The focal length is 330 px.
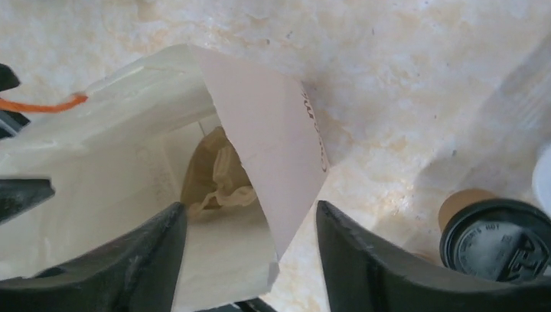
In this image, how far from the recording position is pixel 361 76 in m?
0.37

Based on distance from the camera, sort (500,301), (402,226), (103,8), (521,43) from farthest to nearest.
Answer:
(103,8)
(402,226)
(521,43)
(500,301)

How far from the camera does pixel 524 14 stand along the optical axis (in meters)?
0.33

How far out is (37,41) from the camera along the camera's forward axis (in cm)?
46.5

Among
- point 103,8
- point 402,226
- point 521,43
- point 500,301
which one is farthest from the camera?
point 103,8

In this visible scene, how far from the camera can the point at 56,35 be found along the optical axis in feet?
1.50

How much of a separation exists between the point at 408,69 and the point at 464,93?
2.42 inches

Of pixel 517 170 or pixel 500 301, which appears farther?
pixel 517 170

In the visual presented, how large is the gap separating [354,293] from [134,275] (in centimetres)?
5.7

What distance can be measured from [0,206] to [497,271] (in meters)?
0.35

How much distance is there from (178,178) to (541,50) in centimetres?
42.7

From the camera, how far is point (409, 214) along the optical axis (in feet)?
1.27

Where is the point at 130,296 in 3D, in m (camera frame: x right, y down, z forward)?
(-0.034, 0.033, 0.074)

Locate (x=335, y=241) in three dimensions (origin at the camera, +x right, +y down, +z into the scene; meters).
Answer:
(0.019, 0.028, 0.108)

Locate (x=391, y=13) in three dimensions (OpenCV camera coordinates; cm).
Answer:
(12.1, -15.0, 35.4)

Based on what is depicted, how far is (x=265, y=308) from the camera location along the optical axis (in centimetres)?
46.4

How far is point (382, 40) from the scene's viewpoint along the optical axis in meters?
0.36

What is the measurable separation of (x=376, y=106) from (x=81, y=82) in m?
0.40

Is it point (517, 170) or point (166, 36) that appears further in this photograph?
point (166, 36)

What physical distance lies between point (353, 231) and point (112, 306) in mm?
72

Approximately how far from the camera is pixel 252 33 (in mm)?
391

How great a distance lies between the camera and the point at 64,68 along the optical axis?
0.46 metres

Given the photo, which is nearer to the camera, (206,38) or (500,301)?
(500,301)
